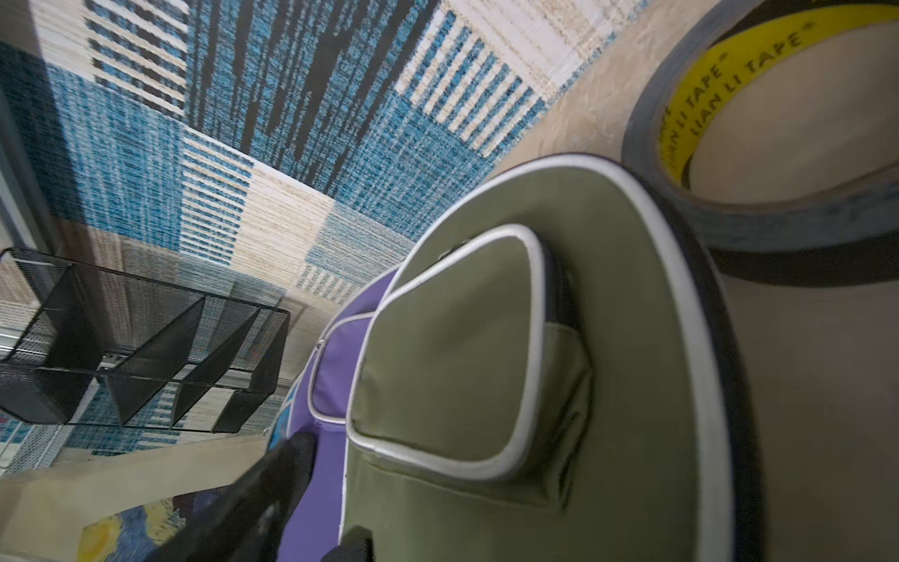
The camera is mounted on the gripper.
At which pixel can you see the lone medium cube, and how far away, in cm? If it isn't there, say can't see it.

can't see it

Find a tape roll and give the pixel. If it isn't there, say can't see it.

<779, 146>

